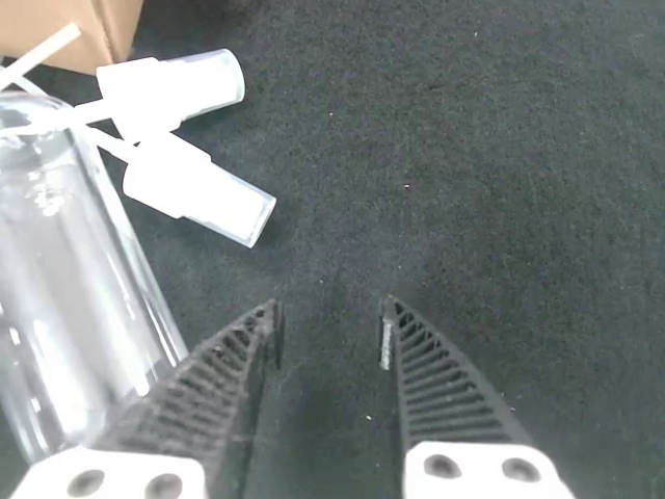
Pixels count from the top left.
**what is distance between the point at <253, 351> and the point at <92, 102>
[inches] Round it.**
4 inches

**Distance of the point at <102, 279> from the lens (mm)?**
143 millimeters

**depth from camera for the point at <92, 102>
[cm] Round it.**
16 centimeters

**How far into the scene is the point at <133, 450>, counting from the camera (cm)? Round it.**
8 centimeters

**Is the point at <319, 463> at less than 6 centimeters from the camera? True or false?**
false

